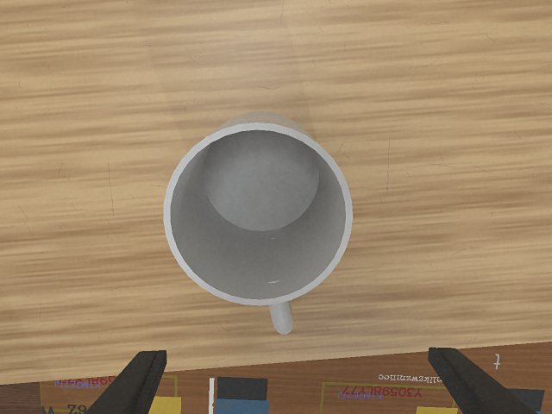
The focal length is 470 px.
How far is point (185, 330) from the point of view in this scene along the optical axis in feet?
1.112

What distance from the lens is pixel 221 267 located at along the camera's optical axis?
23.7cm

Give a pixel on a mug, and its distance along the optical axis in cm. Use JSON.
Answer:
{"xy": [258, 213], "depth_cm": 31.5}

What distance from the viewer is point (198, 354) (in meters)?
0.344

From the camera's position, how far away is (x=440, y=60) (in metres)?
0.297

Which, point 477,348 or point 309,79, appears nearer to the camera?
point 309,79

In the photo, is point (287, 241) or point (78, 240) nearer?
point (287, 241)

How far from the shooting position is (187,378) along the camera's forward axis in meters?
0.349

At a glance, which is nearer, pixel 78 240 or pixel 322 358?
pixel 78 240

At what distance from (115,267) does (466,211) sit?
246mm

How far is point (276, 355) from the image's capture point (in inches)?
13.60

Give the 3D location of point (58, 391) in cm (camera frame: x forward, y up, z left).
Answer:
(34.9, -13.7, 16.2)

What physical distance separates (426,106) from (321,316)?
162 mm

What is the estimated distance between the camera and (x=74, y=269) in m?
0.326

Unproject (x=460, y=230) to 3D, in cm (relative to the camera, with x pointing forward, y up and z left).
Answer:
(32.5, -1.6, -12.8)

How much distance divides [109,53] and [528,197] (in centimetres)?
29.1

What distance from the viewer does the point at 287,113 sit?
0.995ft

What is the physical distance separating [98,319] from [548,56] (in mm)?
350
